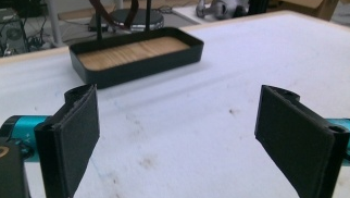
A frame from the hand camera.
closer: the point at x=172, y=176 or the point at x=40, y=112 ... The point at x=172, y=176.
nearer the camera, the point at x=33, y=69 or the point at x=223, y=159 ... The point at x=223, y=159.
distance between the point at x=33, y=69 and the point at x=64, y=31 ... 2075 mm.
camera range to the point at x=64, y=31 ... 2140 mm.
foreground pick, the point at x=173, y=189 vs the point at x=57, y=30 ... The point at x=173, y=189.
